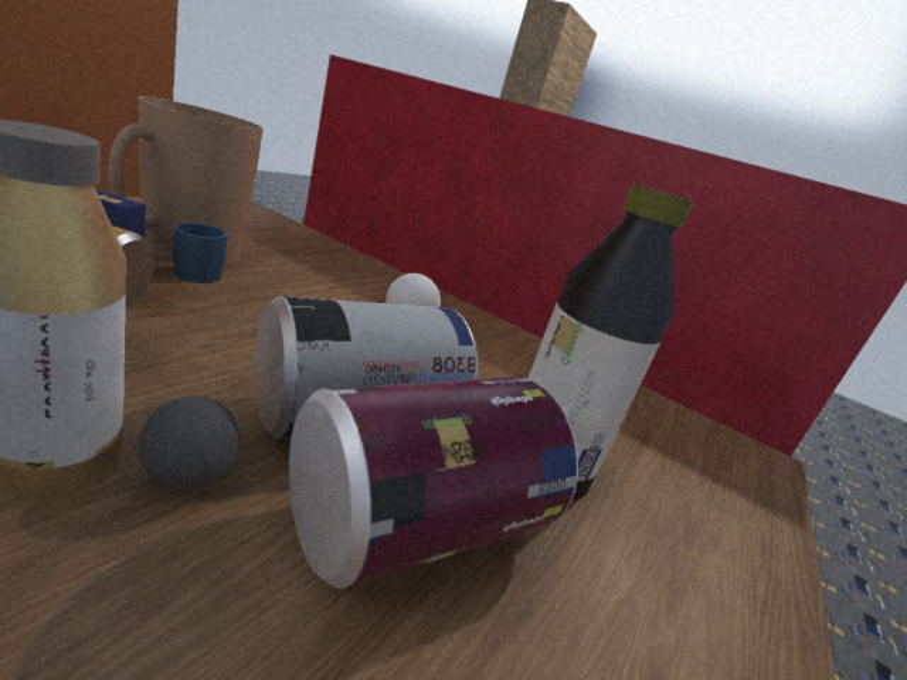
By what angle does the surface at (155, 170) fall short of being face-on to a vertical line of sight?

87 degrees

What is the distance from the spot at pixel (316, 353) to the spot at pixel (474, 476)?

9.7 cm

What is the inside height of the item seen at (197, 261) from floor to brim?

3.4 cm

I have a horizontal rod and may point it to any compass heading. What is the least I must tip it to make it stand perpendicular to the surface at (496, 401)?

82 degrees

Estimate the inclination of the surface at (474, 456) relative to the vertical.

47 degrees

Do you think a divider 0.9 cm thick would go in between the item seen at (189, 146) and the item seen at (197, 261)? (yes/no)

No

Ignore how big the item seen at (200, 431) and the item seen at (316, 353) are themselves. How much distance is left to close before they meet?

1.7 cm

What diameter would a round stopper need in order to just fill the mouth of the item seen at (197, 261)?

3.5 cm

